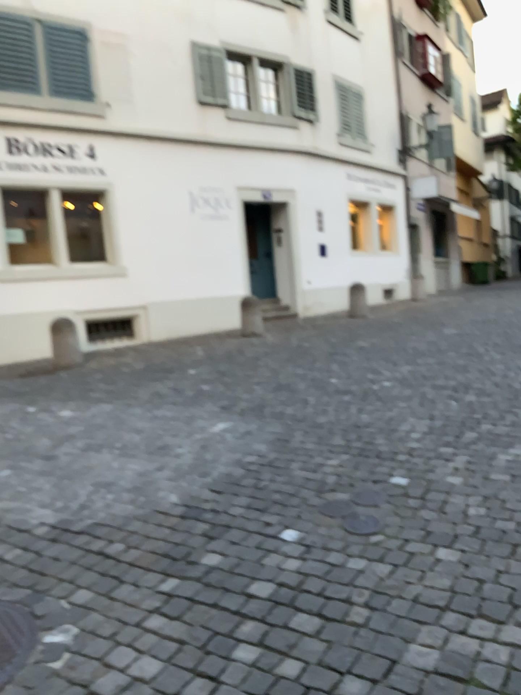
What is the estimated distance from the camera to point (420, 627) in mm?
1979

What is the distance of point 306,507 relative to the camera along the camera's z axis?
293 cm

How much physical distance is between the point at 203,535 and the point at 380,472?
1071 millimetres

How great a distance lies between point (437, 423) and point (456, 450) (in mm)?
487

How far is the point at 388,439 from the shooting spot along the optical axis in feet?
12.2

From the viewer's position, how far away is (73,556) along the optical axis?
2703mm

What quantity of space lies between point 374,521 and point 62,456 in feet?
7.44

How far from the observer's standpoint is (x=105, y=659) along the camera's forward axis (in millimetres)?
1996

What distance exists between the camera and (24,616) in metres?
2.31

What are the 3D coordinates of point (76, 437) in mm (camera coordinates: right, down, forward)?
(-1364, 723, 4363)

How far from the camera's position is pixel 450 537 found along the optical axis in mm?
2514

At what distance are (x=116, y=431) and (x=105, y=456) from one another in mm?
496

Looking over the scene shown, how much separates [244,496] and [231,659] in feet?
3.92

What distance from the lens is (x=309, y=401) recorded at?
186 inches

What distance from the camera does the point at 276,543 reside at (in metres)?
2.62

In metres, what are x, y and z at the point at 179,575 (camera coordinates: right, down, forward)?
(-0.33, 0.98, 2.44)

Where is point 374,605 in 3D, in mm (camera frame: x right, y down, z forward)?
(416, 958, 2117)
